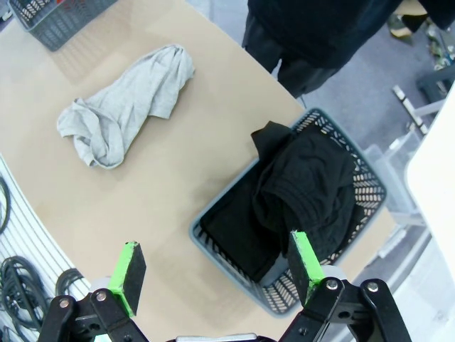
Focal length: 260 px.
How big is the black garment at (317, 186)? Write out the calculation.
Actual span ≈ 17.2 cm
Opposite edges: (279, 236), (346, 150)
Span in the image = √((346 − 279)² + (236 − 150)²) = 109 px
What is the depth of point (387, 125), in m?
1.541
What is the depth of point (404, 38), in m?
1.617
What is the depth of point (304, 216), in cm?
34.9
